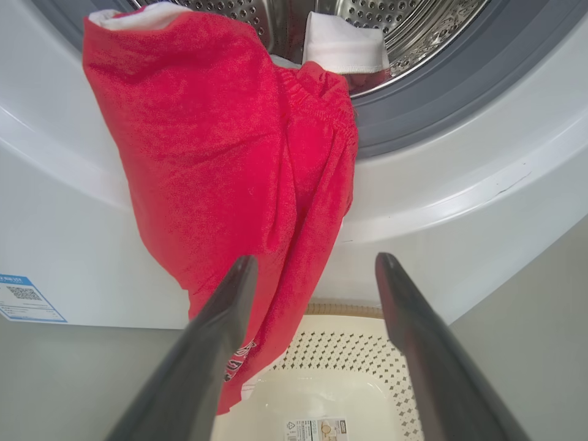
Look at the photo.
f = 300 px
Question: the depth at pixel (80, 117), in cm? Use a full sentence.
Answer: The depth of pixel (80, 117) is 19.3 cm.

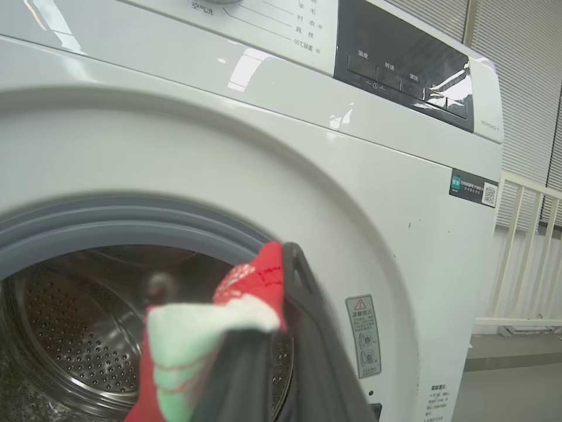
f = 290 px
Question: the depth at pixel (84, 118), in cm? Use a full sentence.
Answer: The depth of pixel (84, 118) is 15.5 cm.

